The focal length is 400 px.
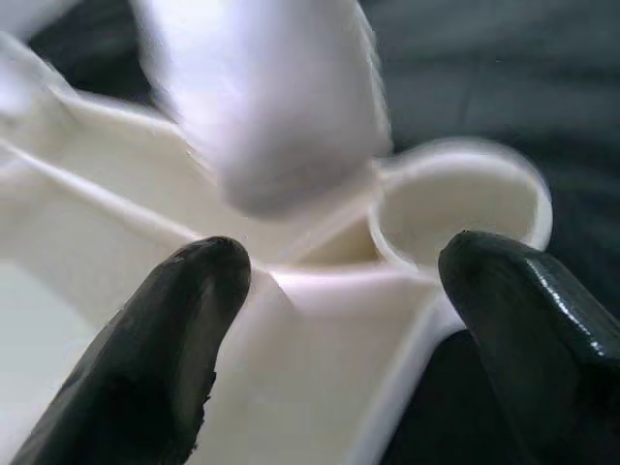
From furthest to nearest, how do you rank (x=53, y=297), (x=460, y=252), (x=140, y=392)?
(x=53, y=297) > (x=460, y=252) > (x=140, y=392)

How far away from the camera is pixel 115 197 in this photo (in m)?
0.21

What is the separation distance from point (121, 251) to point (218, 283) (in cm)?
13.0

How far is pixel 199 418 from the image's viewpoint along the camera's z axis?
71 millimetres

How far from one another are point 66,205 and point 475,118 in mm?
227

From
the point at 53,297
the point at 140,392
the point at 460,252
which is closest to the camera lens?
the point at 140,392

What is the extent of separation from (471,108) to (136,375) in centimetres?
21.0

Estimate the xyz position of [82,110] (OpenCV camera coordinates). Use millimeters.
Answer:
(-152, -81, 258)

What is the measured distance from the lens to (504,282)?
0.232 ft

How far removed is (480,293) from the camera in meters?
0.08

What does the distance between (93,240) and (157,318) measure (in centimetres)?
16.1

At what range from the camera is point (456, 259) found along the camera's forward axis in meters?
0.09

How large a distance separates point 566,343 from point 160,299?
0.07m

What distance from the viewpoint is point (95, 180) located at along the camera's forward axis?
22.2cm

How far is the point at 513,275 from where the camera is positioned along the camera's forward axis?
69mm

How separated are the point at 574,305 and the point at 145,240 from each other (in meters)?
0.17

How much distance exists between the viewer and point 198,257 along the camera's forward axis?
0.08m

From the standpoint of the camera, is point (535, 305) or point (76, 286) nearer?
point (535, 305)

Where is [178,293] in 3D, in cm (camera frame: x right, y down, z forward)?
(-2.3, 1.0, 6.8)

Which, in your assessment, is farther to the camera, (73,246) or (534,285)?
(73,246)

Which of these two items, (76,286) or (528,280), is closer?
(528,280)

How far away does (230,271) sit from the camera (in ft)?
0.29

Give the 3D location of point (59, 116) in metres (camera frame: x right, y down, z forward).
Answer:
(-0.175, -0.081, 0.270)
